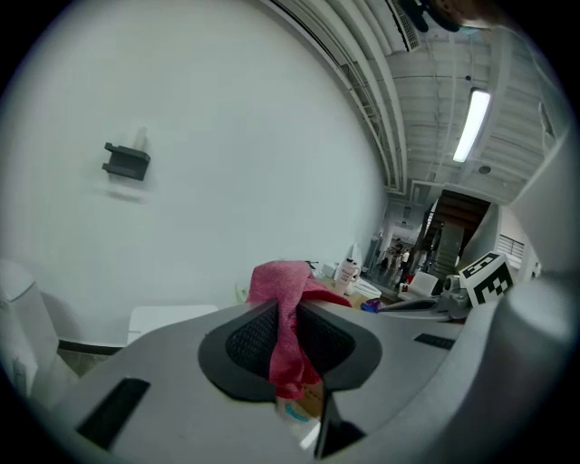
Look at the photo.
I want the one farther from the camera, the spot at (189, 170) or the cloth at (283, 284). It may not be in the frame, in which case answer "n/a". the spot at (189, 170)
